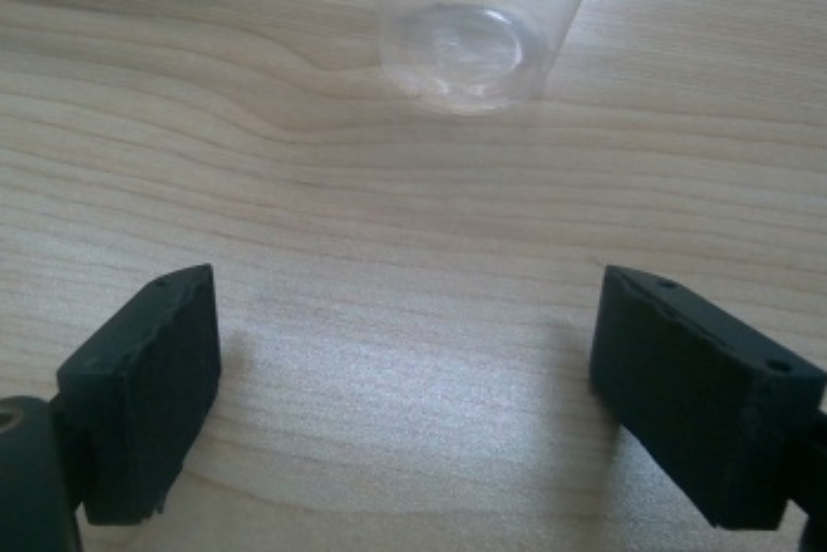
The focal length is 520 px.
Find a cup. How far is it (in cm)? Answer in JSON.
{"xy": [475, 39], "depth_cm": 15.2}
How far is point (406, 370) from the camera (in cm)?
10.5
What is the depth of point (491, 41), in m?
0.152
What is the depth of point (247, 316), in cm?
11.1
